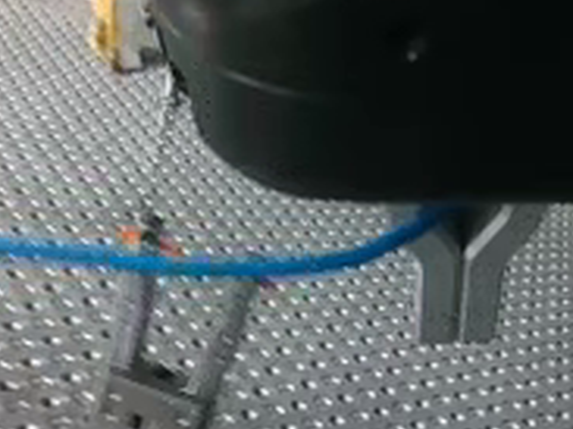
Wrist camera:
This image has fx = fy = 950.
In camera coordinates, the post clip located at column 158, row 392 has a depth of 25.7 cm.
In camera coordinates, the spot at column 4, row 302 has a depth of 48.4 cm.
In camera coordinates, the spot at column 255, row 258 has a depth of 54.4 cm.
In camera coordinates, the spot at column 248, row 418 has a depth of 45.7 cm.
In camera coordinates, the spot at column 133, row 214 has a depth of 59.5 cm.
